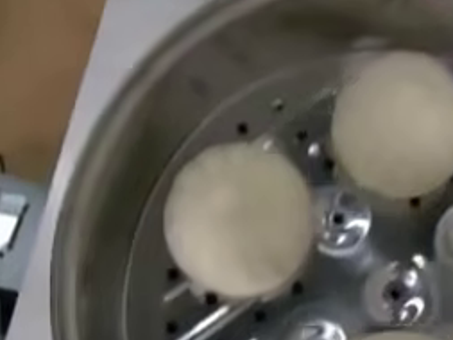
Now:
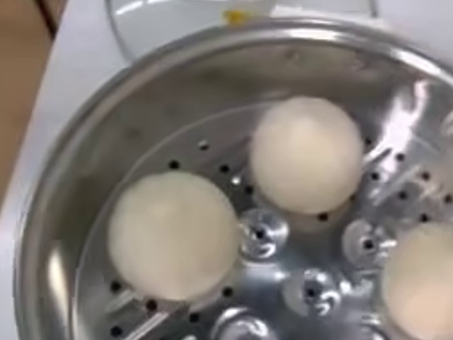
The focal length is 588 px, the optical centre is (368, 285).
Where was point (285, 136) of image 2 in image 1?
[377, 105]
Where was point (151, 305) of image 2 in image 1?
[211, 299]
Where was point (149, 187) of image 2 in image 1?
[211, 165]
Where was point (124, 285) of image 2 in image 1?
[182, 275]
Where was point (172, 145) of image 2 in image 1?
[243, 104]
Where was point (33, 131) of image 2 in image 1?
[95, 61]
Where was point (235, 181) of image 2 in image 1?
[313, 151]
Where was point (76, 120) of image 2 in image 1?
[125, 84]
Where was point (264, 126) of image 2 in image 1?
[352, 87]
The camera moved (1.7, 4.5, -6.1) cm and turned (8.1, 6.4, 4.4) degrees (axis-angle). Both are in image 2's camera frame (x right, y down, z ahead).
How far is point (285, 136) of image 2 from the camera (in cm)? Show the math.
Match in image 1: (377, 105)
Lens distortion: small
With the camera's turn undone = (377, 105) rotated by (-8.1, -6.4, -4.4) degrees = (302, 194)
Shift in y = 194 - 136 = 58 px
Pixels from centre = 194 - 285 = -91 px
Depth = (focal length · move down - pixels from centre · move ahead) / shift = (588 · 4.5 - (-91) · (-6.1)) / 58 = (2646 - 555.1) / 58 = 2090.9 / 58 = 36.1 cm
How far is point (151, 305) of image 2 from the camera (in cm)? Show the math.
Match in image 1: (211, 299)
Lens distortion: small
With the camera's turn undone = (211, 299) rotated by (-8.1, -6.4, -4.4) degrees = (140, 401)
Shift in y = 401 - 305 = 96 px
Pixels from centre = 401 - 285 = 116 px
Depth = (focal length · move down - pixels from centre · move ahead) / shift = (588 · 4.5 - 116 · (-6.1)) / 96 = (2646 - (-707.6)) / 96 = 3353.6 / 96 = 34.9 cm
